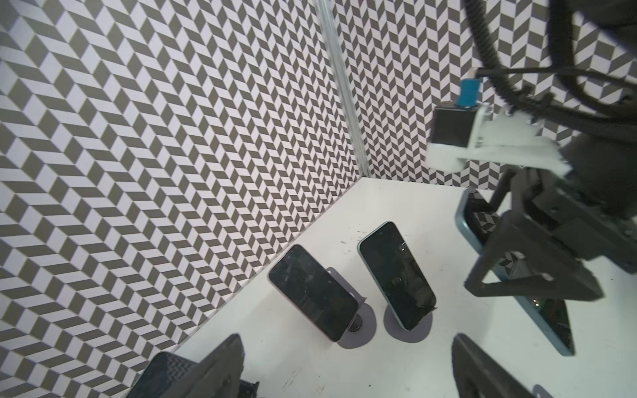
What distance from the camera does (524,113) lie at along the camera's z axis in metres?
0.152

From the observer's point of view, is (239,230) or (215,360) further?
(239,230)

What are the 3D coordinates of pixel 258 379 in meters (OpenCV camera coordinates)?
(-0.153, 0.269, 0.397)

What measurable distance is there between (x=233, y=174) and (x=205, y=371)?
55.7 cm

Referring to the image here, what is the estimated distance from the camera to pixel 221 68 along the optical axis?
0.492 metres

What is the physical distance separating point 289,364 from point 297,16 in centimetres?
77.4

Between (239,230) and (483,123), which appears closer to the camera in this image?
(483,123)

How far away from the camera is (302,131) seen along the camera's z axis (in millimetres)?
678

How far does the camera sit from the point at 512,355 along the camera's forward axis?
0.314 m

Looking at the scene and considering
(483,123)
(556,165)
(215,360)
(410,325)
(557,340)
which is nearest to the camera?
(215,360)

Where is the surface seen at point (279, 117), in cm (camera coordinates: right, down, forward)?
(-17.5, -25.9, 61.6)

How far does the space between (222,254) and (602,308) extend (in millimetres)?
733

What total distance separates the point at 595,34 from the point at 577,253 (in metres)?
0.521

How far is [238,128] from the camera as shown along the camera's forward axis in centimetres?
54.3

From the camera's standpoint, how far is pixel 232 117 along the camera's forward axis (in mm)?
527

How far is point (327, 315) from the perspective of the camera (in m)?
0.351

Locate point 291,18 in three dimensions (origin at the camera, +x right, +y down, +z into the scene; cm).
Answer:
(-13.5, -49.1, 58.5)

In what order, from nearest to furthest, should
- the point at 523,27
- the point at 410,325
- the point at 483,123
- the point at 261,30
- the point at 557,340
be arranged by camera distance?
the point at 483,123 < the point at 557,340 < the point at 410,325 < the point at 523,27 < the point at 261,30

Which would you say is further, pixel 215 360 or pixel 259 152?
pixel 259 152

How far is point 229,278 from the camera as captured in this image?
0.596m

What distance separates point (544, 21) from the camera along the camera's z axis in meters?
0.420

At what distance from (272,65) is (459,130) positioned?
1.887 feet

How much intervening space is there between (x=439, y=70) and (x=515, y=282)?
574 mm
